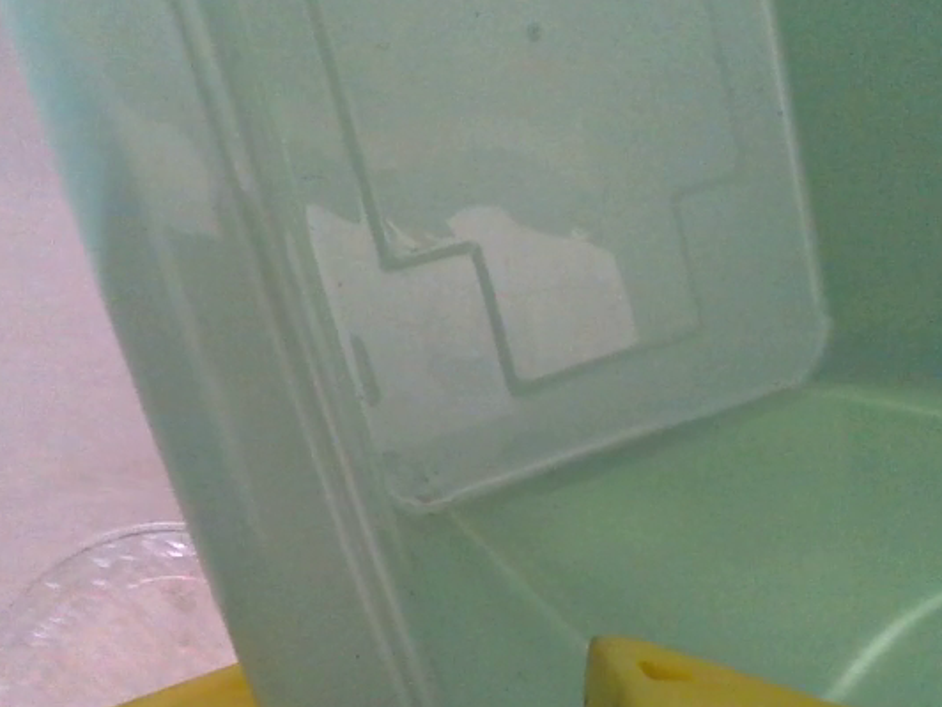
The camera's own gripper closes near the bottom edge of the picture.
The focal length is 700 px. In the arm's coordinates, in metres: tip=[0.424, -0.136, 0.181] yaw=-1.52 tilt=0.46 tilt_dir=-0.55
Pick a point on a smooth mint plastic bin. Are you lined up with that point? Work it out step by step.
Smooth mint plastic bin: at (528, 357)
Where the gripper would land: (341, 485)
Offset right in the picture ≈ 0.068 m
Offset up in the picture ≈ 0.044 m
Picture right, in the arm's axes = (cos(yaw), sin(yaw)) = (cos(-1.52), sin(-1.52)) = (0.051, -0.999)
Picture up, in the arm's axes = (-sin(yaw), cos(yaw)) = (0.999, 0.051)
Move = offset right * picture right + offset up * picture up = 0.068 * (0.051, -0.999) + 0.044 * (0.999, 0.051) = (0.047, -0.066) m
New position = tip + move = (0.424, -0.136) + (0.047, -0.066) = (0.471, -0.202) m
Length of the move = sqrt(0.047^2 + (-0.066)^2) = 0.081 m
Lined up (within 0.02 m)? 0.081 >= 0.02, so no
